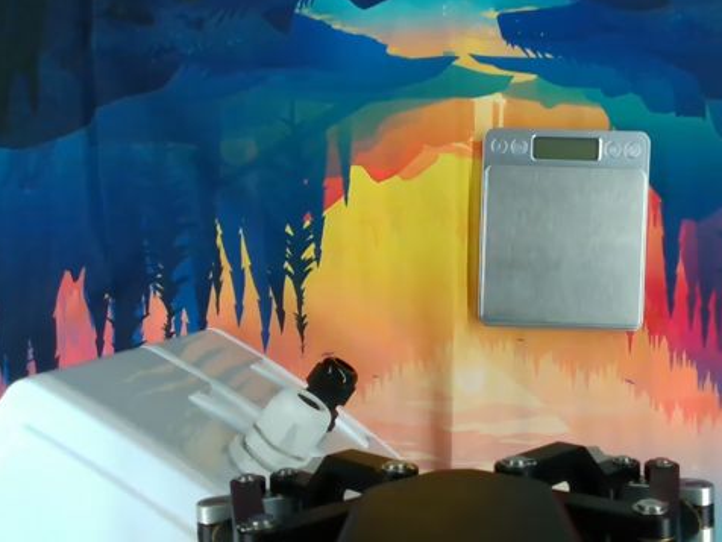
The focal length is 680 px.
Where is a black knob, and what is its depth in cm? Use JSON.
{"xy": [331, 380], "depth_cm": 37.4}
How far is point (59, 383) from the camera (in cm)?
25.9
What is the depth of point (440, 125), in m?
0.453
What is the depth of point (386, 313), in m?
0.459
